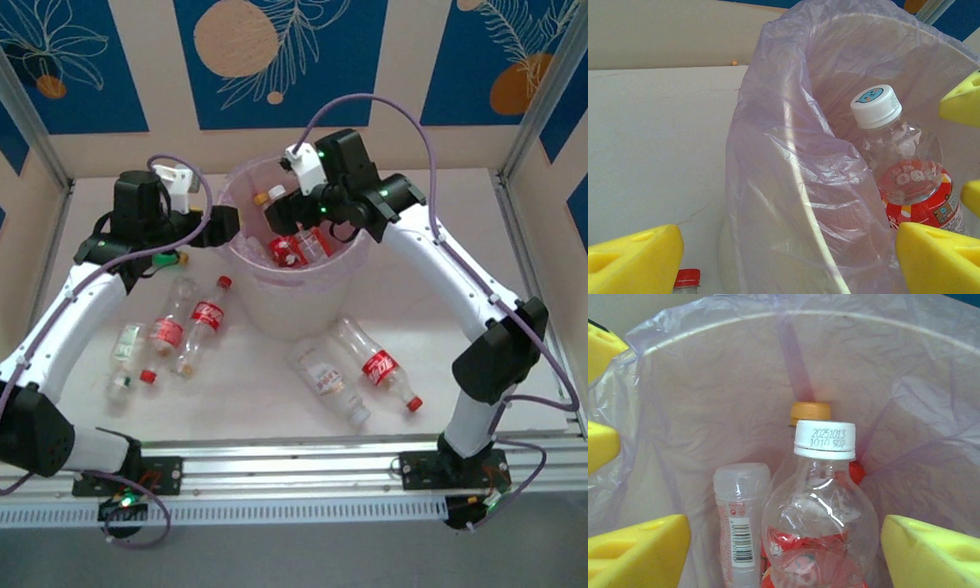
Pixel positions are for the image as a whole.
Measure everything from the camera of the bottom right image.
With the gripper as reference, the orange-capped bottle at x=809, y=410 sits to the right.
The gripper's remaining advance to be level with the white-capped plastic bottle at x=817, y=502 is 45 millimeters.
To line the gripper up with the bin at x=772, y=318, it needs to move 8 millimeters to the left.
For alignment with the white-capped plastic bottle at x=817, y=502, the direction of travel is right.
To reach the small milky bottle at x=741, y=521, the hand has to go left.
